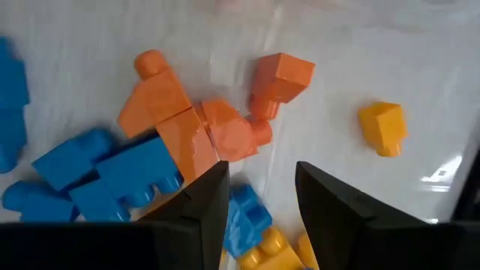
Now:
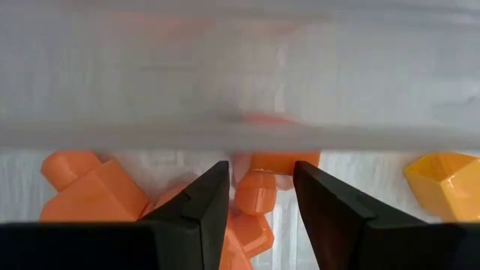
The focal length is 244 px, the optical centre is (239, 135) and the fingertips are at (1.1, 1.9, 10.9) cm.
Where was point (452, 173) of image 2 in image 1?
[385, 112]
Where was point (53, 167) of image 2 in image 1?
[142, 62]
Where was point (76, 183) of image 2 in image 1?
[155, 76]
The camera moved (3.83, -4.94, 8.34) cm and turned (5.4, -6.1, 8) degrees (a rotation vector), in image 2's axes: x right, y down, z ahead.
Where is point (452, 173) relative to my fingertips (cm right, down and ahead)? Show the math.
Same point in image 1: (385, 112)
Lens distortion: small
Without the rotation = (385, 112) rotated by (-5.4, 6.1, -8) degrees = (418, 111)
Disparity in y = 111 - 173 = -62 px
Pixels from centre = 111 - 135 = -24 px
Depth = (focal length · move down - pixels from centre · move ahead) / disparity = (244 · (-4.94) - (-24) · 8.34) / (-62) = (-1205.36 - (-200.16)) / (-62) = -1005.2 / (-62) = 16.2 cm
Right of the camera ≈ 14.3 cm
Down from the camera ≈ 2.6 cm
Offset = (right, down, depth) - fingertips = (14.3, 2.6, 16.2) - (1.1, 1.9, 10.9) = (13.2, 0.7, 5.3) cm
Is that point where the fingertips would close? no
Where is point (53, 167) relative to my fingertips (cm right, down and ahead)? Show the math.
Same point in image 1: (142, 62)
Lens distortion: small
Without the rotation = (142, 62) rotated by (-5.4, 6.1, -8) degrees = (166, 100)
Disparity in x = 166 - 53 = 113 px
Pixels from centre = 166 - 239 = -73 px
Depth = (focal length · move right - pixels from centre · move ahead) / disparity = (244 · 3.83 - (-73) · 8.34) / 113 = (934.52 - (-608.82)) / 113 = 1543.34 / 113 = 13.7 cm
Right of the camera = (x - centre x) · depth / focal length = (53 - 239) · 13.7 / 244 = -10.4 cm
Down from the camera = (y - centre y) · depth / focal length = (167 - 135) · 13.7 / 244 = 1.8 cm
Offset = (right, down, depth) - fingertips = (-10.4, 1.8, 13.7) - (1.1, 1.9, 10.9) = (-11.5, -0.1, 2.8) cm
Is that point where the fingertips would close? no
